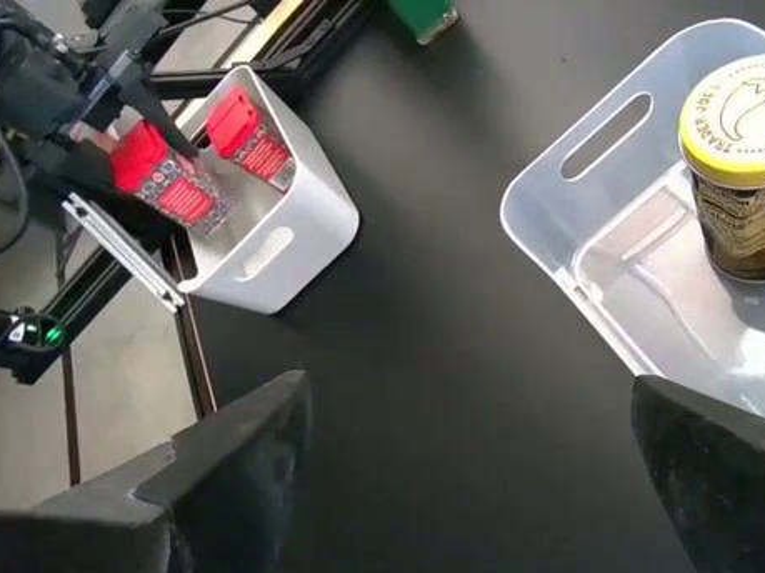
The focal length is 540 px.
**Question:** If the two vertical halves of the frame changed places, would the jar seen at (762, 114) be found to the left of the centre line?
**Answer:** yes

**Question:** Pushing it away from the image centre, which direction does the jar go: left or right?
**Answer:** right

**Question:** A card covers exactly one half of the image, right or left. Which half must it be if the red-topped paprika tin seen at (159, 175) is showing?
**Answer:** right

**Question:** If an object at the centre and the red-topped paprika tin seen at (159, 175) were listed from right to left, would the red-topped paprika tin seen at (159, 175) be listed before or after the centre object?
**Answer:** after

